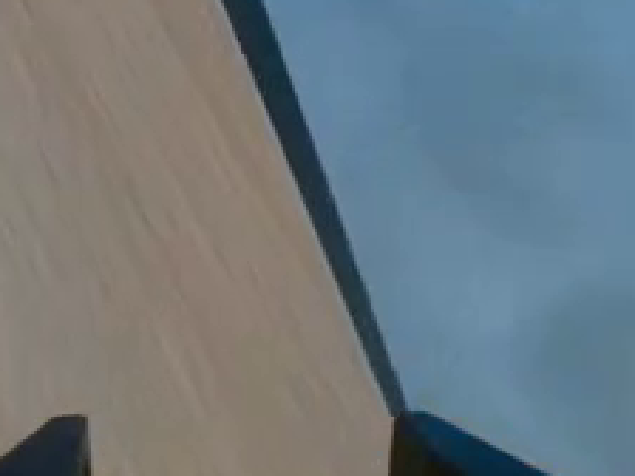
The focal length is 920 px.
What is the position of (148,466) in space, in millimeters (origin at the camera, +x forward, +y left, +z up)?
(146, 28, -37)

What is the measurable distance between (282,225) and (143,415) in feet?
0.135

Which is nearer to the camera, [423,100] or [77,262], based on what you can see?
[77,262]

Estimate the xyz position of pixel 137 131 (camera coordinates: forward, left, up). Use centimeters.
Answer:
(15.6, 3.1, 1.8)

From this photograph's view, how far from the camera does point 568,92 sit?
1.490m

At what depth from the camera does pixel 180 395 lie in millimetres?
150

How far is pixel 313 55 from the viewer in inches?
53.09

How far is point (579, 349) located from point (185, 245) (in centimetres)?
133.0

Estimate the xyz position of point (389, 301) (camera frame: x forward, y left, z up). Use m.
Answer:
(1.319, -0.095, -0.091)

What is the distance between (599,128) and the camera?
1497 millimetres

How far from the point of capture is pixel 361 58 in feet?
4.512

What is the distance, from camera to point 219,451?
0.495ft

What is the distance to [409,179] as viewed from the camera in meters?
1.368

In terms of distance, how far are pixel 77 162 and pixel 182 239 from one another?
2.2 cm

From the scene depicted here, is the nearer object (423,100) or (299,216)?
(299,216)

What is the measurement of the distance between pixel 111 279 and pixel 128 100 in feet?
0.103

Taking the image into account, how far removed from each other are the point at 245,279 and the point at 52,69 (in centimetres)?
4.8

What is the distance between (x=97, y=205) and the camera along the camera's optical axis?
0.151m

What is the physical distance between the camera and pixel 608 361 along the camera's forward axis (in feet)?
4.684

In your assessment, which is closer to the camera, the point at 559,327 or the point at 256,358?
the point at 256,358

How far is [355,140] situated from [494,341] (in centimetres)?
35.0
